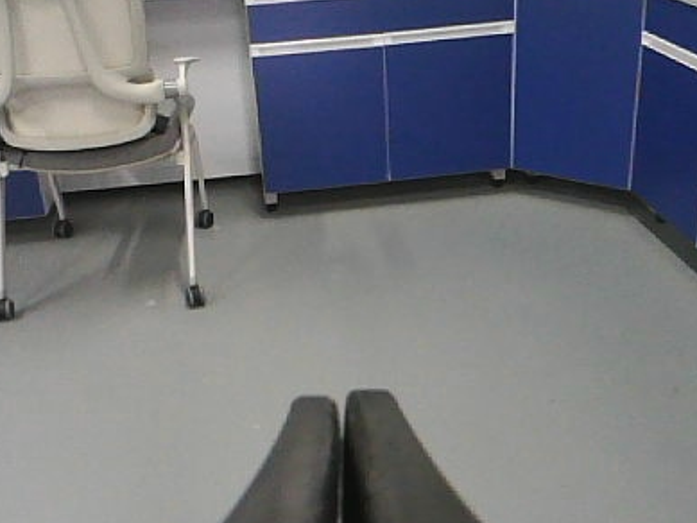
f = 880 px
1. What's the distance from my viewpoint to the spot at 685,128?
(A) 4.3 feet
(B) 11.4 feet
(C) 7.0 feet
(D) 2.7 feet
C
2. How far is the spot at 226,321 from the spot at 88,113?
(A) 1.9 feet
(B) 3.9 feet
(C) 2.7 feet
A
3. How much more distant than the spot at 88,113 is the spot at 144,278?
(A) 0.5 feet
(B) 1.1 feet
B
